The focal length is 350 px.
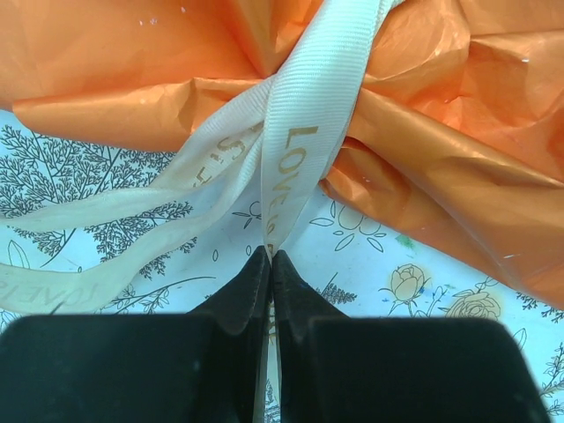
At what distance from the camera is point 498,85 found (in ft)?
0.299

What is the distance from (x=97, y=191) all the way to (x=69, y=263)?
39mm

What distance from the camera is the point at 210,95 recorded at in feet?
0.310

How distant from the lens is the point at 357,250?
0.158 m

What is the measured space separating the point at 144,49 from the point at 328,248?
10.6cm

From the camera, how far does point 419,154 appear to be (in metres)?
0.092

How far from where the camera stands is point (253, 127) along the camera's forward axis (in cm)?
9.6

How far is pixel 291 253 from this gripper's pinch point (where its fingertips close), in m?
0.012

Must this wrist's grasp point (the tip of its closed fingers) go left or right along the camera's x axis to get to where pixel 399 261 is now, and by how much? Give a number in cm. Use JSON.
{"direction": "right", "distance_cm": 5.9}

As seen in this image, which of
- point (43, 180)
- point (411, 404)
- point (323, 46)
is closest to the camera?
point (411, 404)

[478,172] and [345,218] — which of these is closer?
[478,172]

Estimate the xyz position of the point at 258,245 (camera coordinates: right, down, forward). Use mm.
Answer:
(-7, 14, 156)

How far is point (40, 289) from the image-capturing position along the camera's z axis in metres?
0.157

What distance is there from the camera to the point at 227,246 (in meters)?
0.156

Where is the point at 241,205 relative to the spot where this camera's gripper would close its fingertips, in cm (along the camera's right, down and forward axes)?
(-1.3, -2.2, 0.0)

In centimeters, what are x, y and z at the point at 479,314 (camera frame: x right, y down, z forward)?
(10.1, 4.9, 16.8)

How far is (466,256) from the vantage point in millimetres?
134

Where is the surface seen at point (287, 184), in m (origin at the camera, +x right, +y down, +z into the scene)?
(0.004, -0.010, 0.111)

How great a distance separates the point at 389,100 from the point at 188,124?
0.054 m

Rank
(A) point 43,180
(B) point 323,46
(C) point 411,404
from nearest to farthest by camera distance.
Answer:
1. (C) point 411,404
2. (B) point 323,46
3. (A) point 43,180

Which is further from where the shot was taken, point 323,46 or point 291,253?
point 291,253

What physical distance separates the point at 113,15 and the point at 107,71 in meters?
0.014

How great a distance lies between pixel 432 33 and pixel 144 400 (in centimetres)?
9.9

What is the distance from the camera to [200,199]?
0.488 feet

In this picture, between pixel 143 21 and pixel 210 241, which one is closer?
pixel 143 21

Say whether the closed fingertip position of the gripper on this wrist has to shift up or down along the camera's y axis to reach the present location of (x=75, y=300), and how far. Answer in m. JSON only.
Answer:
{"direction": "down", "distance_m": 0.021}

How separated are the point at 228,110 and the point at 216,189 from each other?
0.192ft
